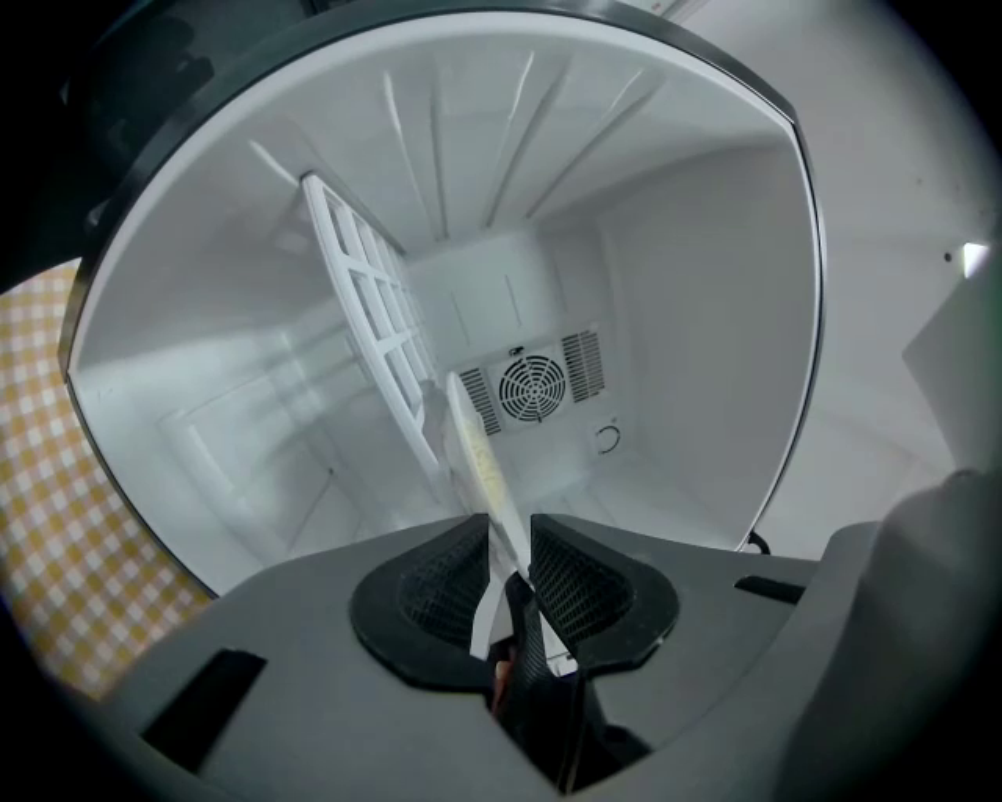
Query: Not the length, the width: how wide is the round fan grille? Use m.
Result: From the image, the width of the round fan grille is estimated at 0.080 metres.
